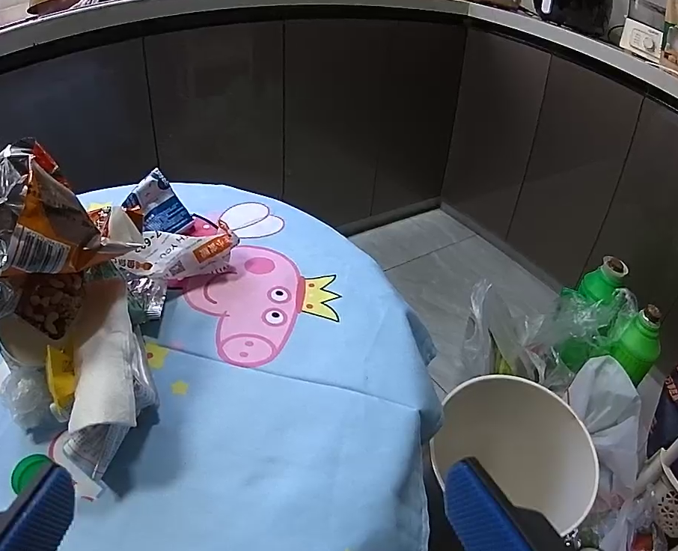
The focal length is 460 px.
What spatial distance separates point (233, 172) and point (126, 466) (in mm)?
951

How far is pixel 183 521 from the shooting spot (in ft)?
0.78

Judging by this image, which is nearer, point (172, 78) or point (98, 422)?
point (98, 422)

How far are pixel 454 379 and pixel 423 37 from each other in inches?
38.50

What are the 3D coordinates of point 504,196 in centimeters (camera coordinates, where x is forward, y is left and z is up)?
(148.5, -56.4, 27.5)

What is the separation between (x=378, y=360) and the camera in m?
0.36

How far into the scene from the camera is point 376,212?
1.56 meters

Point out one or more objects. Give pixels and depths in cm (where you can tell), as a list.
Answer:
- white paper bucket (515, 442): 52.1 cm
- blue cartoon cloth (261, 435): 29.6 cm
- paper napkin (111, 382): 23.9 cm
- crumpled foil snack bag (22, 225): 20.5 cm
- green bottle cap (29, 472)

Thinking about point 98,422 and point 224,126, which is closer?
point 98,422

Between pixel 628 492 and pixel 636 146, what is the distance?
2.793ft

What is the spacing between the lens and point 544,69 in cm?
117.7

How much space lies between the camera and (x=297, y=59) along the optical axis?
105.2 cm

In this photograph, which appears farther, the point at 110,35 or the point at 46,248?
the point at 110,35

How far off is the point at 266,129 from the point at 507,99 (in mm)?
773

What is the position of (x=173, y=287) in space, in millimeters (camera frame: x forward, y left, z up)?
(408, 152, -10)

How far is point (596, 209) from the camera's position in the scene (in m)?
1.20

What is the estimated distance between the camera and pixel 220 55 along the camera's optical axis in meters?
0.93

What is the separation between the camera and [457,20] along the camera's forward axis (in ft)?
4.26
